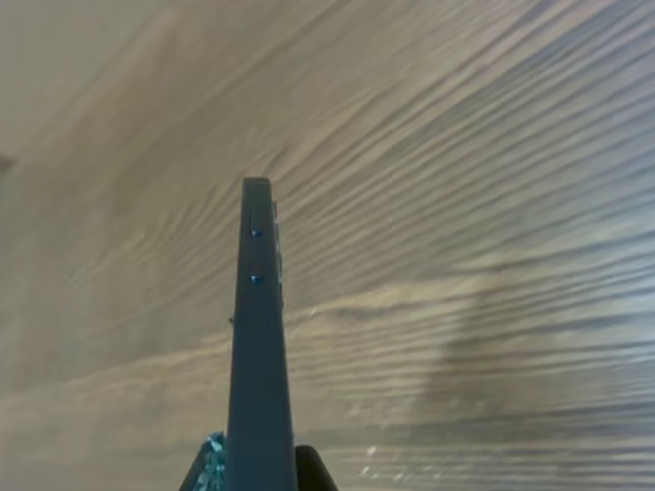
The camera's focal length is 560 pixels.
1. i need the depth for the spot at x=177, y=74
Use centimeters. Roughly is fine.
53 centimeters
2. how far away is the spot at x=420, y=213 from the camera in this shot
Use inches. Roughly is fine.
12 inches
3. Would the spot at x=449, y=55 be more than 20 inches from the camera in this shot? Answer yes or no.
no
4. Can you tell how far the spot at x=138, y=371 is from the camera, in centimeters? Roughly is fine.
45 centimeters
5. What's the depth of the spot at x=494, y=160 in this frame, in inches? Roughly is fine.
11 inches
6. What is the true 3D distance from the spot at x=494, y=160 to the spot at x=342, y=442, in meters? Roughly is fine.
0.16 meters
